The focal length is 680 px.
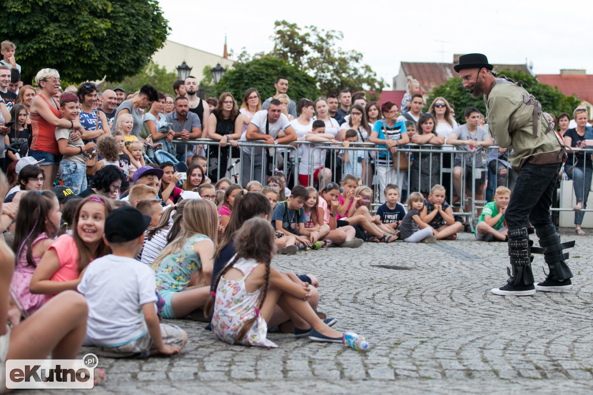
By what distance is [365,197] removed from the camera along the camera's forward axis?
11.4 m

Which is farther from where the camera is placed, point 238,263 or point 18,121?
point 18,121

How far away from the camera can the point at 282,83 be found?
1341 centimetres

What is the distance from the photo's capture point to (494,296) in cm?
654

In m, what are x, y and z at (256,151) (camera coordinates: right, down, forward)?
(-0.69, -0.80, 11.87)

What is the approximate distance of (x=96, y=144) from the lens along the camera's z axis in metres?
8.73

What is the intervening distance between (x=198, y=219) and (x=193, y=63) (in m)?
75.0

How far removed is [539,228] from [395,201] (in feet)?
16.2

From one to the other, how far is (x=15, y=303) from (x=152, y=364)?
38.2 inches

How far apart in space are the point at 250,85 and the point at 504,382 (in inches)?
1068

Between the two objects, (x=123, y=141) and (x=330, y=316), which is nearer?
(x=330, y=316)

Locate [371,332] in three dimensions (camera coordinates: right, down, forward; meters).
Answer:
(0.56, 1.00, 5.06)

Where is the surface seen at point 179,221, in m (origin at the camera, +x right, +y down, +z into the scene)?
(-0.97, 0.20, 5.68)

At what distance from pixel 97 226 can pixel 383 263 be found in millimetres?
5123

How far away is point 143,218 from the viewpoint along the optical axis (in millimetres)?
4309

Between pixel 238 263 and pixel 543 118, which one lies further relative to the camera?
pixel 543 118

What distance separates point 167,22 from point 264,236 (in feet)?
78.4

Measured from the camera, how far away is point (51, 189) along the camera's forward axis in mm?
8383

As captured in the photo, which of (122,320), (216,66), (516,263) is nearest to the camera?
(122,320)

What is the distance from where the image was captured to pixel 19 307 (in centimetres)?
354

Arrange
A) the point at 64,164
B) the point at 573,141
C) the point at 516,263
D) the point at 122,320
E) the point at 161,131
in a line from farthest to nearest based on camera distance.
the point at 573,141 > the point at 161,131 > the point at 64,164 > the point at 516,263 > the point at 122,320

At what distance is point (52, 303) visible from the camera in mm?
3537

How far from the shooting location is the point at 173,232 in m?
5.67
